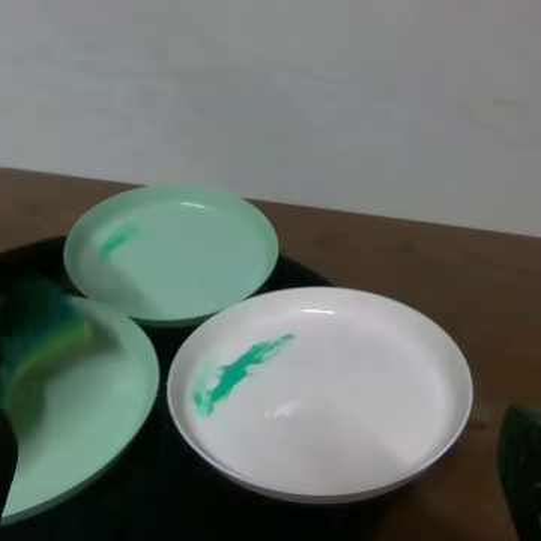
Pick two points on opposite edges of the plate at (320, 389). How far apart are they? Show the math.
Real size: about 18.6 cm
Opposite edges: (167, 395), (471, 395)
Size in the image = 471 - 167 = 304 px
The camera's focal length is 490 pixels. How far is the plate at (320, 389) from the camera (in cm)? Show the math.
Distance from the camera = focal length * real size / size in the image = 490 * 18.6 / 304 = 30.0 cm
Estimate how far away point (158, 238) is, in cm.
47.2
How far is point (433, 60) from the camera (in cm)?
52.0
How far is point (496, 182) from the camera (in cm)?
57.4
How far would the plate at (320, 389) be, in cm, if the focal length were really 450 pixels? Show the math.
Distance from the camera = focal length * real size / size in the image = 450 * 18.6 / 304 = 27.5 cm
